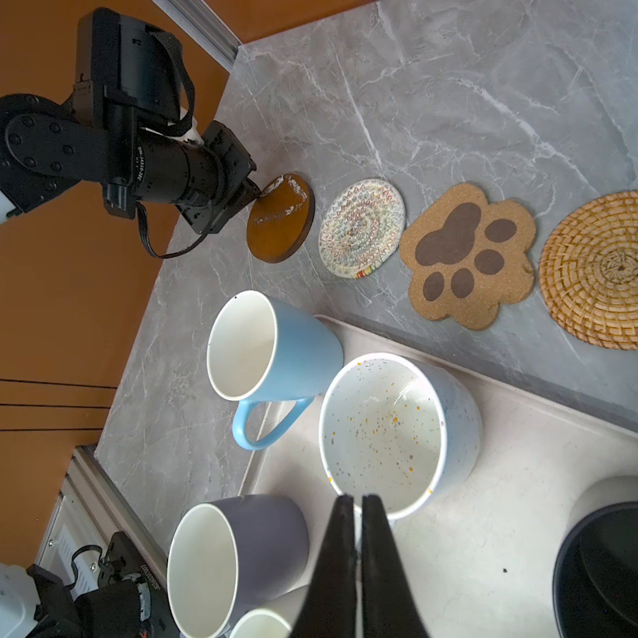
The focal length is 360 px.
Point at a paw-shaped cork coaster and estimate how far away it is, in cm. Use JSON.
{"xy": [466, 244], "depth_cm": 30.9}
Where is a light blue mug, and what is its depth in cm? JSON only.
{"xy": [275, 355], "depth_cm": 26.3}
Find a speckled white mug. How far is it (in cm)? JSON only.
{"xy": [399, 415], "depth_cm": 30.1}
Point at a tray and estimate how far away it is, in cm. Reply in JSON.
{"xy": [477, 546], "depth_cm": 25.7}
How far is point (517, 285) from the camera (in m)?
0.281
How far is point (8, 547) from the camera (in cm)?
58.8
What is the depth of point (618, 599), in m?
0.207
